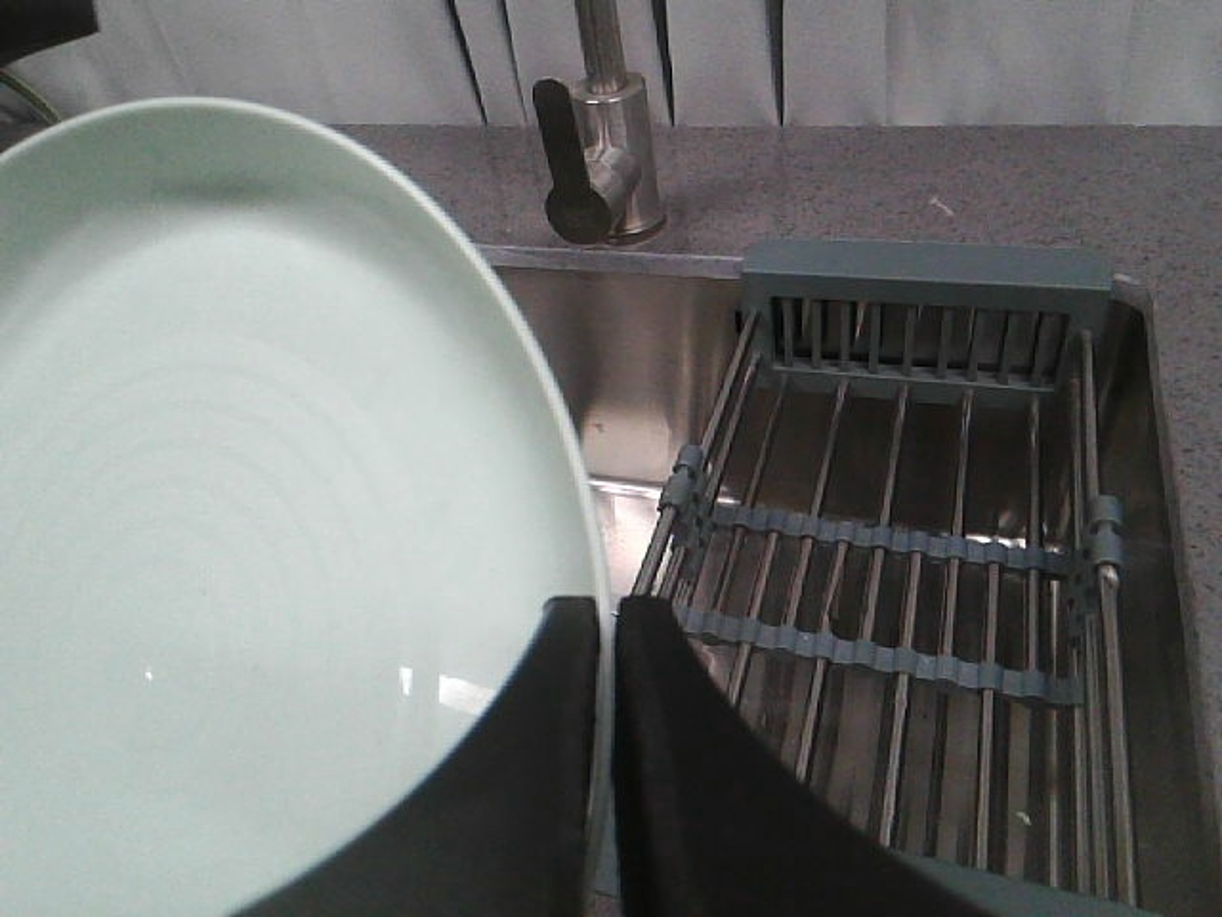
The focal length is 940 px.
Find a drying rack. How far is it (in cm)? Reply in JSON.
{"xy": [919, 648], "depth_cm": 44.3}
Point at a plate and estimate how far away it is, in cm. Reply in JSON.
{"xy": [294, 495], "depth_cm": 16.2}
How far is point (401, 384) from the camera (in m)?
0.160
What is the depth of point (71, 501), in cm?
17.5
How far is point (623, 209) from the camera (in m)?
0.569
